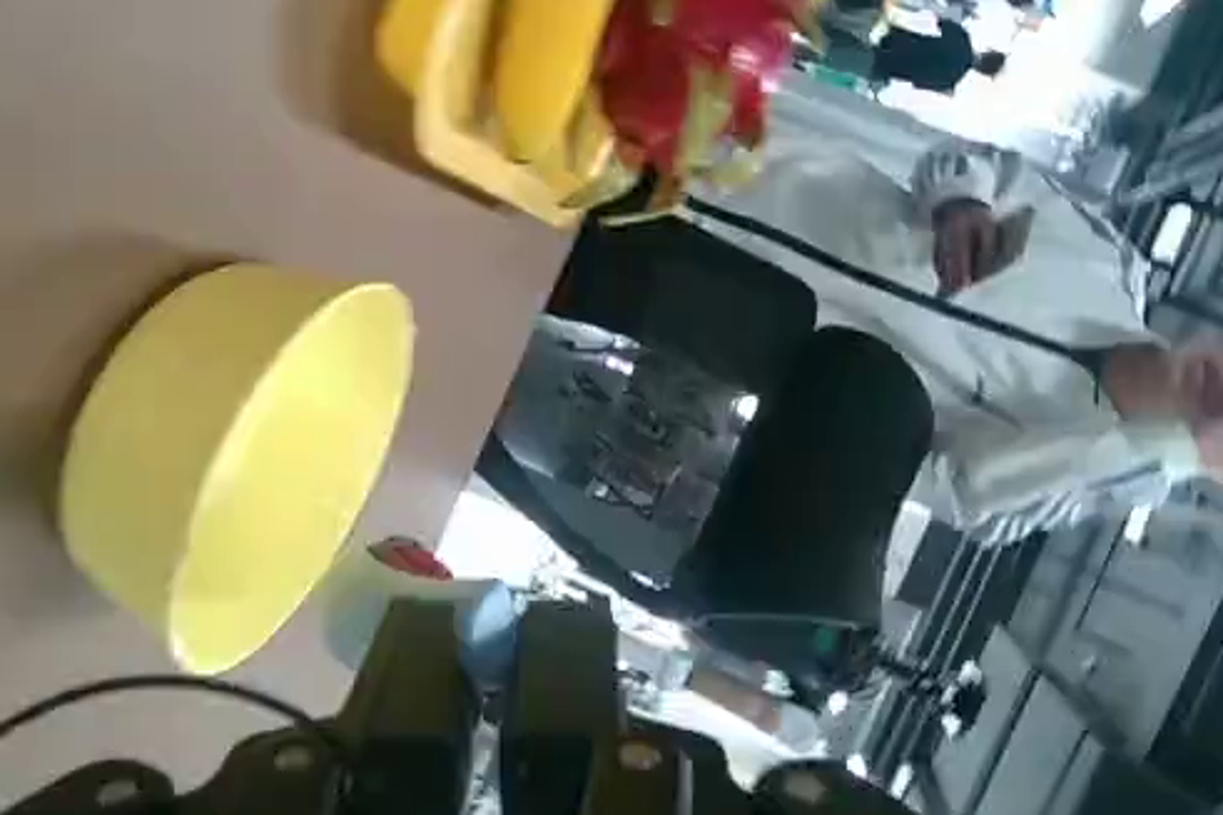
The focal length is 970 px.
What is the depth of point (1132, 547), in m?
5.915
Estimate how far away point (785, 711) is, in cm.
216.2
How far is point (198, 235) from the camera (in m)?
0.262
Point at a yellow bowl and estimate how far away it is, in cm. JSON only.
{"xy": [240, 417], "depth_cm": 22.2}
